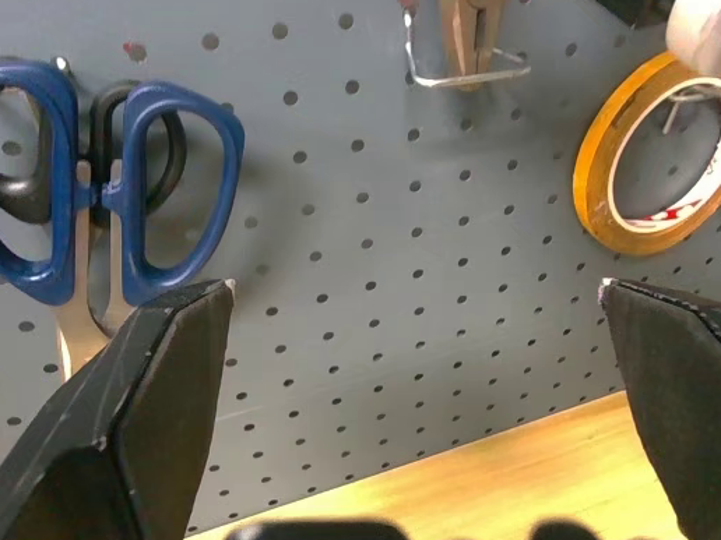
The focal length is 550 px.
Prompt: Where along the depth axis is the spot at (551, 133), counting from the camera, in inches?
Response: 9.7

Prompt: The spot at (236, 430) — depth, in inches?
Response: 11.8

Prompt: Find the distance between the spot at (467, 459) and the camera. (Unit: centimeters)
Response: 35.6

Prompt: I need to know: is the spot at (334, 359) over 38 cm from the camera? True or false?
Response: False.

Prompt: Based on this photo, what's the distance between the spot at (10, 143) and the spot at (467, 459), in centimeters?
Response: 30.2

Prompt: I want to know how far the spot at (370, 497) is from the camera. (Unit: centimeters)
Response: 34.3

